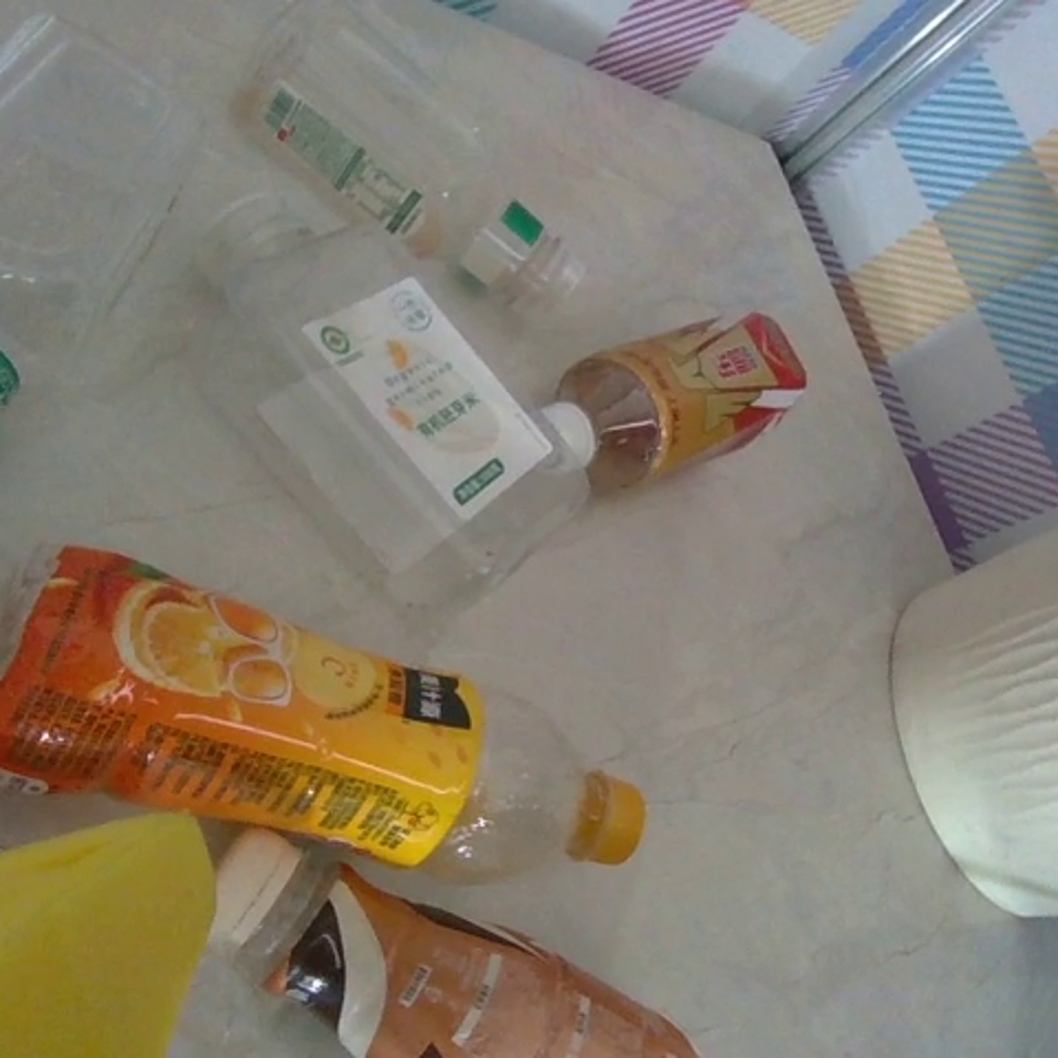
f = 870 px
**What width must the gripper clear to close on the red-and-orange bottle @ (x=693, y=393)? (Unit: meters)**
0.062 meters

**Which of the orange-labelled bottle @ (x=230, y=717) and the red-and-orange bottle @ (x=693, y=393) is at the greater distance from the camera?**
The red-and-orange bottle

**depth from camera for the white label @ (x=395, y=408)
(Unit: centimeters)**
30.4 centimeters

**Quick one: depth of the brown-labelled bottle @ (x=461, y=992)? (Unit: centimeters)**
24.2 centimeters

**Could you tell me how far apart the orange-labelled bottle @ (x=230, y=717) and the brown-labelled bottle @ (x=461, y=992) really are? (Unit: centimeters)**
10.1 centimeters

